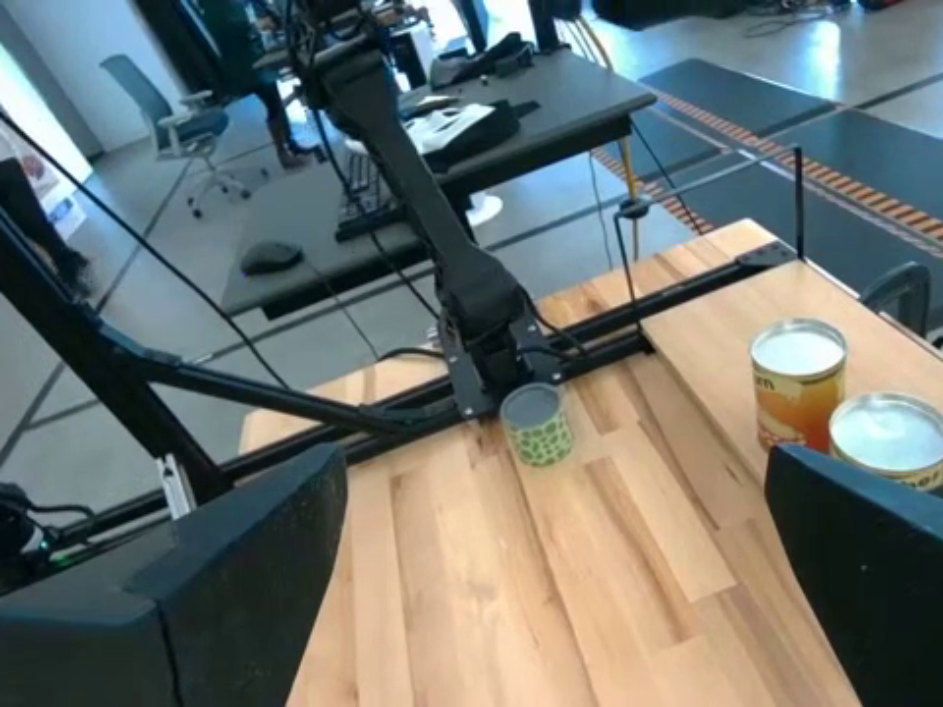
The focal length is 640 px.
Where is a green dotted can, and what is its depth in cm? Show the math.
Location: (535, 423)
Endpoints: (525, 385), (547, 465)
Span in pixels = sqrt((547 - 525)**2 + (465 - 385)**2) = 83 px
Real span ~ 8.5 cm
Distance = focal length * real span / span in pixels = 640 * 8.5 / 83 = 65.5 cm
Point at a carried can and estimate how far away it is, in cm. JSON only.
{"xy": [888, 429], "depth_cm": 40.4}
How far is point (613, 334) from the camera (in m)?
0.77
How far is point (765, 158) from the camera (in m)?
2.78
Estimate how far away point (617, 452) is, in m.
0.64
